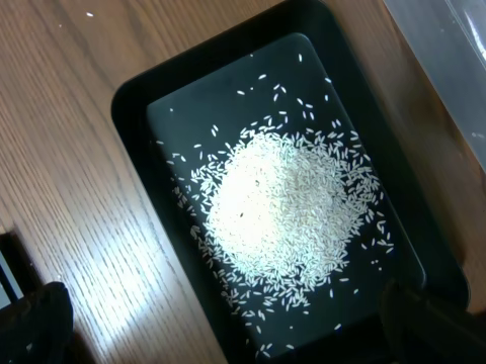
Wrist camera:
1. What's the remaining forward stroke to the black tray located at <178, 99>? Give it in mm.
219 millimetres
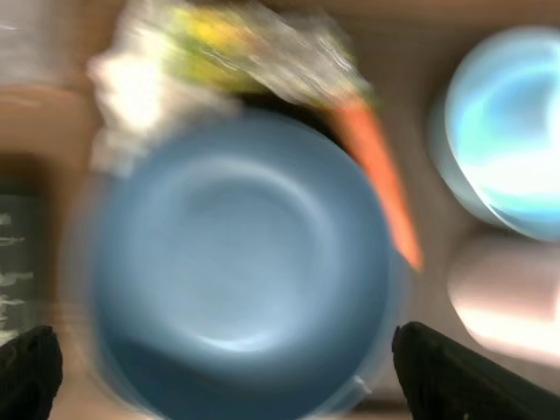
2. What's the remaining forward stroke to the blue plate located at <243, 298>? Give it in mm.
148 millimetres
